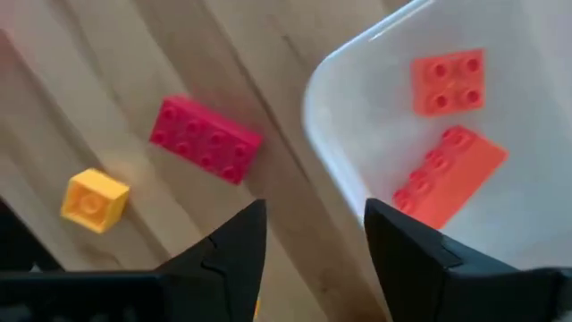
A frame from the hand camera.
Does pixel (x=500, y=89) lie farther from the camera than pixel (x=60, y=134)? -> No
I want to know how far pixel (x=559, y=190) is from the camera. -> Approx. 7.5 inches
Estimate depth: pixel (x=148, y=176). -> Approx. 8.5 inches
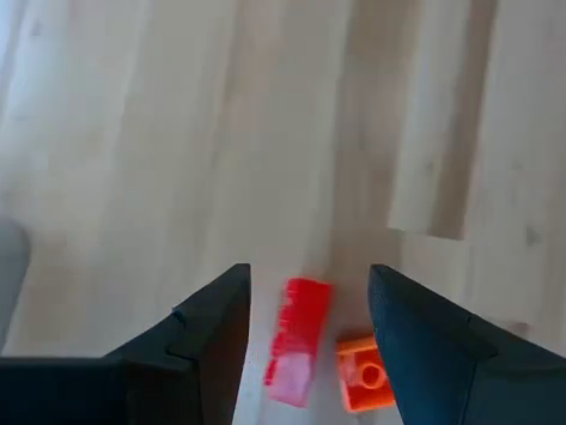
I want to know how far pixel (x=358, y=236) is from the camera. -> Approx. 9.2 inches
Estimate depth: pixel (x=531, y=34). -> Approx. 9.3 inches
